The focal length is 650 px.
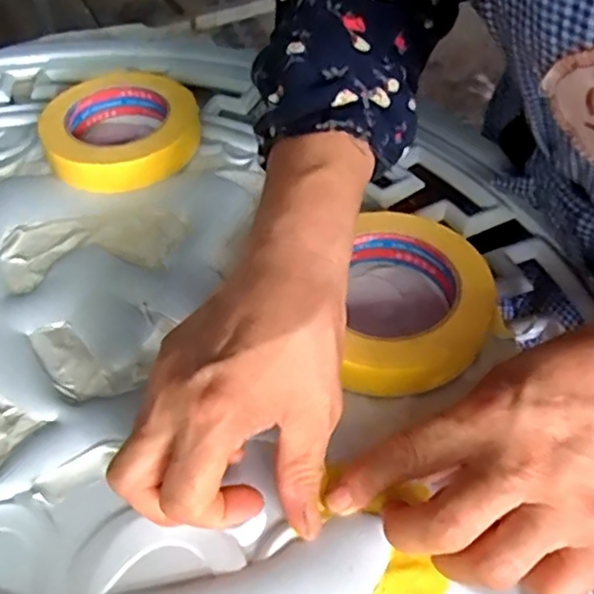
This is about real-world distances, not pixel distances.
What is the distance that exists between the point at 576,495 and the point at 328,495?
0.339 feet

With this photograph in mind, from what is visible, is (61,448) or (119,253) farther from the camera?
(119,253)

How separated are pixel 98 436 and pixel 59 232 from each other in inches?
6.75

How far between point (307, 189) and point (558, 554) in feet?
0.599

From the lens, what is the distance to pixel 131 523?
29.6 centimetres

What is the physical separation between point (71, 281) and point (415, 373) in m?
0.218

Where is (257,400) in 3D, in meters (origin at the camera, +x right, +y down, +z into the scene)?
(-0.017, 0.043, 0.267)

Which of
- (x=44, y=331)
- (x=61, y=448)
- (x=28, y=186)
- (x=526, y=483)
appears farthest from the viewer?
(x=28, y=186)

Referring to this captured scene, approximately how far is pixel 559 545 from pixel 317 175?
0.183 metres

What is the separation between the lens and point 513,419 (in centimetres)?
26.3

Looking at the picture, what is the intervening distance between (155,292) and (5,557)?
0.170m

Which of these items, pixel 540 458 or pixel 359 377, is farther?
pixel 359 377

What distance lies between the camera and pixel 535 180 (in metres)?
0.396

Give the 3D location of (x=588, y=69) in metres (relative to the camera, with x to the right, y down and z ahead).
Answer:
(0.102, -0.080, 0.239)

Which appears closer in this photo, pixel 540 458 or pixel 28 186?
pixel 540 458

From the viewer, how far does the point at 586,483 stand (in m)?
0.261

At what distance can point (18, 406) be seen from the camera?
1.110ft

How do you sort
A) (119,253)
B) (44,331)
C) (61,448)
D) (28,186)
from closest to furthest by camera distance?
(61,448) → (44,331) → (119,253) → (28,186)

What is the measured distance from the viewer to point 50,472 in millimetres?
311

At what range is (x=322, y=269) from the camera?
28.7cm

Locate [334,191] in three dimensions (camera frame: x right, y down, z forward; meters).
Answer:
(0.016, -0.049, 0.301)

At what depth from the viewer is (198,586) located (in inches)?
10.97

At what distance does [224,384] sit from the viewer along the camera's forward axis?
26.1cm
